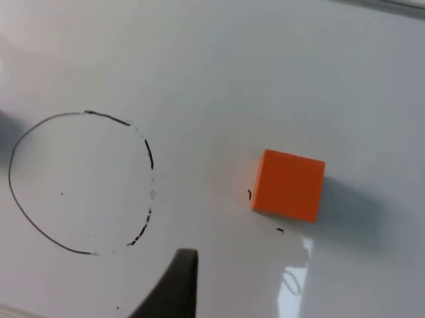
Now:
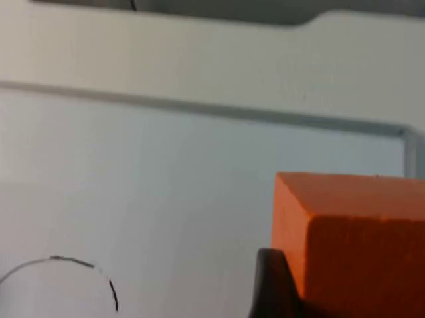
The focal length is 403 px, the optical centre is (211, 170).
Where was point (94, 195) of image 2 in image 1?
[131, 50]
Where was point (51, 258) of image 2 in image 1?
[85, 112]
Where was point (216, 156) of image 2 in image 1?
[267, 18]
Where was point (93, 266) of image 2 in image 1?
[129, 125]
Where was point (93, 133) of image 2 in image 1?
out of view
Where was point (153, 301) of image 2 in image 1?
[187, 165]
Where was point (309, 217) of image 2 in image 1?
moved
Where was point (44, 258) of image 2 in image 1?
[78, 111]
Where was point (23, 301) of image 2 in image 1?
[58, 151]
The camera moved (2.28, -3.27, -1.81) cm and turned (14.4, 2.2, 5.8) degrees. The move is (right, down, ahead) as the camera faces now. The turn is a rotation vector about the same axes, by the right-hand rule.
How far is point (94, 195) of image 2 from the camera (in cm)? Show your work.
Match in image 1: (131, 50)
Lens distortion: small
Corrected for the turn = (131, 50) rotated by (-14.4, -2.2, -5.8) degrees = (112, 163)
Disparity in y = 163 − 195 = -32 px
Pixels from centre = 163 − 170 = -7 px
Depth = (focal length × move down − pixels from centre × move ahead) / disparity = (403 × (-3.27) − (-7) × (-1.81)) / (-32) = (-1317.81 − 12.67) / (-32) = -1330.48 / (-32) = 41.6 cm
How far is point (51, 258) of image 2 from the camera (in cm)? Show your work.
Match in image 1: (85, 112)
Lens distortion: small
Corrected for the turn = (85, 112) rotated by (-14.4, -2.2, -5.8) degrees = (68, 228)
Disparity in y = 228 − 258 = -30 px
Pixels from centre = 228 − 170 = 58 px
Depth = (focal length × move down − pixels from centre × move ahead) / disparity = (403 × (-3.27) − 58 × (-1.81)) / (-30) = (-1317.81 − (-104.98)) / (-30) = -1212.83 / (-30) = 40.4 cm
